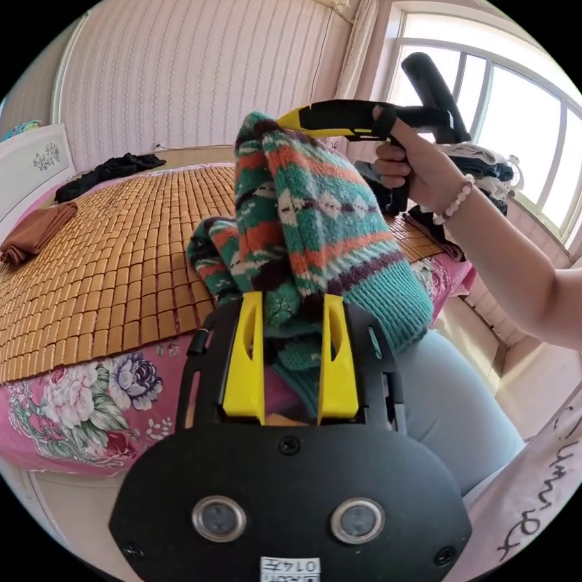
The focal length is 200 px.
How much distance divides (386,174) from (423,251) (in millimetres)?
388

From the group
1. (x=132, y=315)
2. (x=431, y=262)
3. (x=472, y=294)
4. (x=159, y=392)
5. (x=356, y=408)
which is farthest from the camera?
(x=472, y=294)

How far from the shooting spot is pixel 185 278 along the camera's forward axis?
10.43 inches

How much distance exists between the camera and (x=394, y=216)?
62.3cm

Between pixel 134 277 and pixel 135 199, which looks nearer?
pixel 134 277

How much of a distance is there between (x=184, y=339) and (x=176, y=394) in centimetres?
6.4

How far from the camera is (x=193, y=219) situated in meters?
0.399

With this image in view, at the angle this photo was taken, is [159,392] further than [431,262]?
No

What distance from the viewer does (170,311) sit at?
0.221m

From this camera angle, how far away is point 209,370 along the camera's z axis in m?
0.072

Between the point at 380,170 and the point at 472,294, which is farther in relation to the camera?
the point at 472,294

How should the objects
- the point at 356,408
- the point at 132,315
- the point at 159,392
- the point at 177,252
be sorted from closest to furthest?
the point at 356,408 < the point at 159,392 < the point at 132,315 < the point at 177,252

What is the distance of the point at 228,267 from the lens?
241 millimetres

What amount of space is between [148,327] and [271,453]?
227 mm

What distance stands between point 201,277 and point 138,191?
0.588 metres

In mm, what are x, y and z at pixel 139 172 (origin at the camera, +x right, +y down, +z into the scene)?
(-779, -604, 715)

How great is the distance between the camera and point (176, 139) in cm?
128.5

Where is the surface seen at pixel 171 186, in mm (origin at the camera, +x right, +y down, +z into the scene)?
(-416, -362, 552)

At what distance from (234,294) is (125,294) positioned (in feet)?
0.573

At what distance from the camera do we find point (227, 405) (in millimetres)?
61

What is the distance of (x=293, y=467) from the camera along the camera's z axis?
40 millimetres

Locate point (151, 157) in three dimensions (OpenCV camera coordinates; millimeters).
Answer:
(-788, -747, 779)

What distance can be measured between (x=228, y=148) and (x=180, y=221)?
4.713ft
